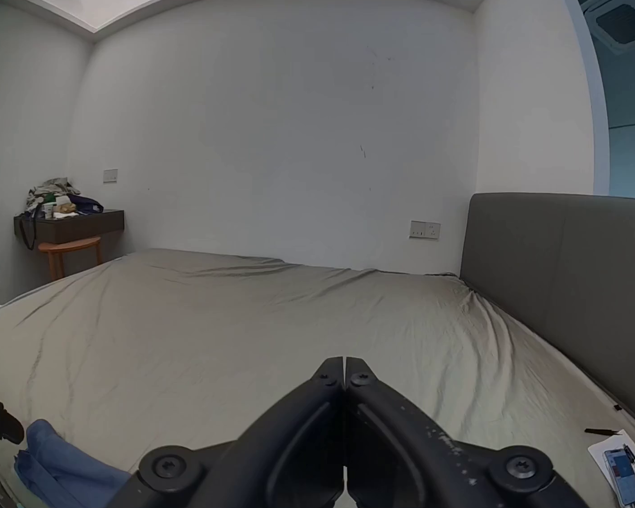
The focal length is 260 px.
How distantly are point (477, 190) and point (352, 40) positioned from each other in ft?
3.82

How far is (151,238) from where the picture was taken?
4.962 feet

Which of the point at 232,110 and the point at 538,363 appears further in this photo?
the point at 232,110

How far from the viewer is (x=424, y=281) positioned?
4.132ft

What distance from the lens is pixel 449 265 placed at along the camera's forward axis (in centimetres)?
135.4

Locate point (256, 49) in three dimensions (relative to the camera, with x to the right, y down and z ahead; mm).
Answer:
(-417, -1240, 1208)

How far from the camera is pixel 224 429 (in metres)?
0.36

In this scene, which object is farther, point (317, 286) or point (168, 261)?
point (168, 261)

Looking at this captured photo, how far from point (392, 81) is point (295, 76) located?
554mm

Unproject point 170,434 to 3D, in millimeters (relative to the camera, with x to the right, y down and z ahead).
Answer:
(-263, 305, 322)

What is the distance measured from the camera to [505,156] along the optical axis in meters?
0.95

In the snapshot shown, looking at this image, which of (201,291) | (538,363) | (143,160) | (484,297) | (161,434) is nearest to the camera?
(161,434)

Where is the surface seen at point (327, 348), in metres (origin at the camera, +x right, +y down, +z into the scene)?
(0.022, 0.249, 0.645)

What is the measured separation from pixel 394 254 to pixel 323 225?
1.415 ft

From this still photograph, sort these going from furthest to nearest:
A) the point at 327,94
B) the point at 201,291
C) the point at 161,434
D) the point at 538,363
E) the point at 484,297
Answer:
the point at 327,94 > the point at 484,297 > the point at 201,291 > the point at 538,363 > the point at 161,434

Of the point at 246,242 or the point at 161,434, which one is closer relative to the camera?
the point at 161,434

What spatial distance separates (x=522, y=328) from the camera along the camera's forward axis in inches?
27.34

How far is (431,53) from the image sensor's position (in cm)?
110.5

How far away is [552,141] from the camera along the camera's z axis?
61.4 cm

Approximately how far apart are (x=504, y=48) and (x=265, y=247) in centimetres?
175.7

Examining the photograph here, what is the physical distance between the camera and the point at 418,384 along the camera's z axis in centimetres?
49.4

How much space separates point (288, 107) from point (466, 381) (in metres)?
1.47

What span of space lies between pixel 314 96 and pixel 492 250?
4.037 ft
